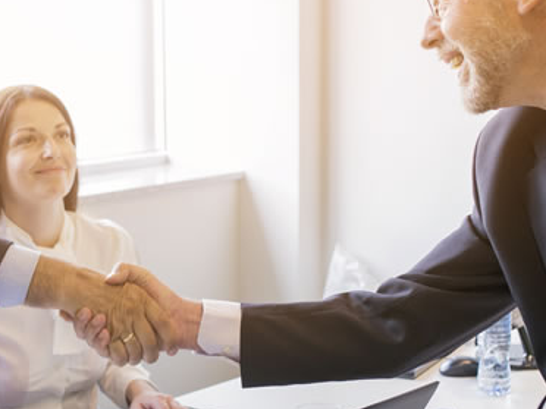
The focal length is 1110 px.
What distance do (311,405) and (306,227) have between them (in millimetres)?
2439

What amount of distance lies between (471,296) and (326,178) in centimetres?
256

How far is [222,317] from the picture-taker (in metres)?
2.03

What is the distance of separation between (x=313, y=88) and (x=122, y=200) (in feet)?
3.04

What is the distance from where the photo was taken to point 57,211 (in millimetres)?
2654

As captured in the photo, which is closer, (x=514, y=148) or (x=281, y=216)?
(x=514, y=148)

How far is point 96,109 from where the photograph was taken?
4.54 meters

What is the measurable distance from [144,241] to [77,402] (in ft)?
5.25

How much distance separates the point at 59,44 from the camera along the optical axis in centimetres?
433

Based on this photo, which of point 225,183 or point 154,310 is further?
point 225,183

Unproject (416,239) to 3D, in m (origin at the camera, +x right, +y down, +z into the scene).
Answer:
(0.54, 0.13, 4.32)

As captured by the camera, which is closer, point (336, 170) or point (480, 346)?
point (480, 346)

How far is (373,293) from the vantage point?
205 cm

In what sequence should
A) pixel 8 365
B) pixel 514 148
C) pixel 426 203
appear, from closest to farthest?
pixel 514 148 < pixel 8 365 < pixel 426 203

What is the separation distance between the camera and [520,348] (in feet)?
9.39

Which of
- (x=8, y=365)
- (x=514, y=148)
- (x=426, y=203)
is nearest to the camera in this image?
(x=514, y=148)

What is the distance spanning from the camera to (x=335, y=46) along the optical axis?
442 cm

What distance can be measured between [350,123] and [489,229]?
2609 millimetres

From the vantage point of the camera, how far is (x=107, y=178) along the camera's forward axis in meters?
4.44

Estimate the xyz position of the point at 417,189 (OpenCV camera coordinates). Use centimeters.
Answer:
(55, -6, 429)

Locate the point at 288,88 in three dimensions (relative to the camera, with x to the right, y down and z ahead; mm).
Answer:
(60, -455, 4376)

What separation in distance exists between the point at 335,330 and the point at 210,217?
99.3 inches

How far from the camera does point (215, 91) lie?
463 centimetres
